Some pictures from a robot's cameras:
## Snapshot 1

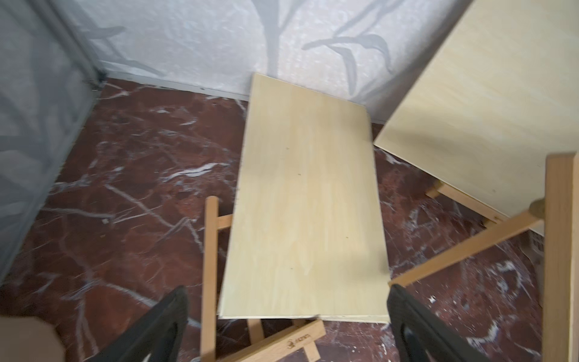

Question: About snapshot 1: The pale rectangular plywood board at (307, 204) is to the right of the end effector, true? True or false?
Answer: true

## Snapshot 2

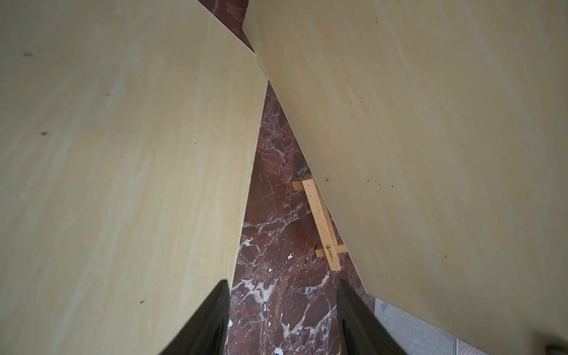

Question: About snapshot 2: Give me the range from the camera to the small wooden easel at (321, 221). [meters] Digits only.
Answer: 0.370

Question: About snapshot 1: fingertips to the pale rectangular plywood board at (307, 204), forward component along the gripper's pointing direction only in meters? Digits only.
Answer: 0.258

